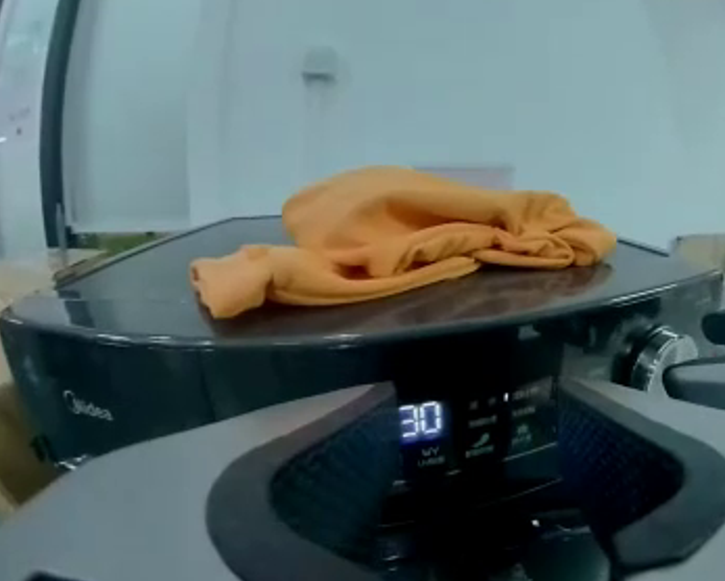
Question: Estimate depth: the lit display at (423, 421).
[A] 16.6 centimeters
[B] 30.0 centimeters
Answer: [A] 16.6 centimeters

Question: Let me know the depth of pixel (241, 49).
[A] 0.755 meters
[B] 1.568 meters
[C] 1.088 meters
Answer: [A] 0.755 meters

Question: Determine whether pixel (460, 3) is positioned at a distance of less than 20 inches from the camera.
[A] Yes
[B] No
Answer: [B] No

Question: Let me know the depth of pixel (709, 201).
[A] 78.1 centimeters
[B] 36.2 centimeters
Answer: [A] 78.1 centimeters

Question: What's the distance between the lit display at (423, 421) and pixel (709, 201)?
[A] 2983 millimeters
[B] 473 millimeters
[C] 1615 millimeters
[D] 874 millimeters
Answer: [C] 1615 millimeters

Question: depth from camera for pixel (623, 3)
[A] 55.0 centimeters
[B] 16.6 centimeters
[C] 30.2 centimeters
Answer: [A] 55.0 centimeters

